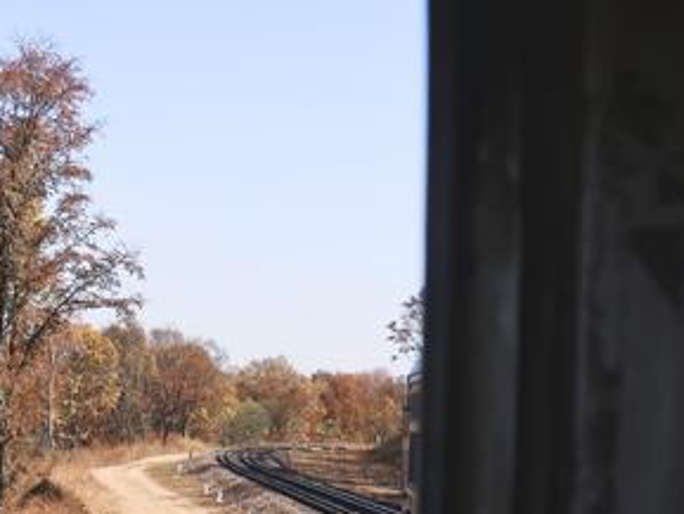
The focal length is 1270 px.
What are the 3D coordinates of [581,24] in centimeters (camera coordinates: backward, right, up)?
(-250, 46, 44)

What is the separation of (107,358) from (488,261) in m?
66.3

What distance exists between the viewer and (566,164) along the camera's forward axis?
254 centimetres

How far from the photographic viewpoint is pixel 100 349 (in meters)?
55.7

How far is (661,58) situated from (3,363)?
2365 cm

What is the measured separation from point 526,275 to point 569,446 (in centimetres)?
34

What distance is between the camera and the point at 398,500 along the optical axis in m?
38.2

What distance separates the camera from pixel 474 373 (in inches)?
100.0

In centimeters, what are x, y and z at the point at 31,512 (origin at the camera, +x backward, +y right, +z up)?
(-3262, -817, -672)

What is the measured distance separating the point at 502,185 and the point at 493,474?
575mm

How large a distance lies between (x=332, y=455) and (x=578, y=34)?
64.4 meters

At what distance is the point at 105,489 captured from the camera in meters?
45.6

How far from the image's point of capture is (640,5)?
239 centimetres

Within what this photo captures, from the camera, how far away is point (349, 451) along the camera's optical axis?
70464mm

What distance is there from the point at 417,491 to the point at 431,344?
33cm

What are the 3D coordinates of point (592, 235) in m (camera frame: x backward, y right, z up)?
(-2.44, 0.47, 0.04)

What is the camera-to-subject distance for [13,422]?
82.4ft

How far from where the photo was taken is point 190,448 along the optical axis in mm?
77859
